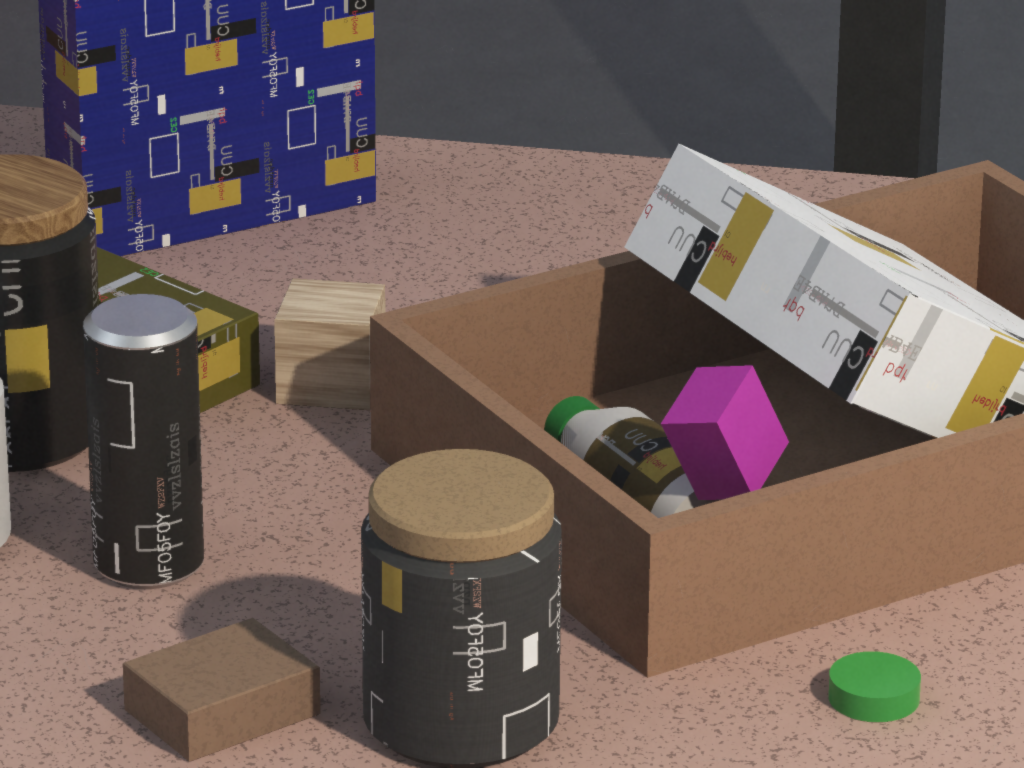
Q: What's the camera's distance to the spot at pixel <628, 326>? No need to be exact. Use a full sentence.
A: From the look of it, the spot at pixel <628, 326> is 2.2 m from the camera.
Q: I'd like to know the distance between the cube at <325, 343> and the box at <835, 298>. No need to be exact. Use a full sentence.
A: A straight line from the cube at <325, 343> to the box at <835, 298> would be 0.3 m long.
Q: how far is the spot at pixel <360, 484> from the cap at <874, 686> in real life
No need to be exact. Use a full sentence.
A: The estimated distance from the spot at pixel <360, 484> to the cap at <874, 686> is 0.3 m.
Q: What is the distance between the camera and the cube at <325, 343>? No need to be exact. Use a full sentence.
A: The depth of the cube at <325, 343> is 2.2 m.
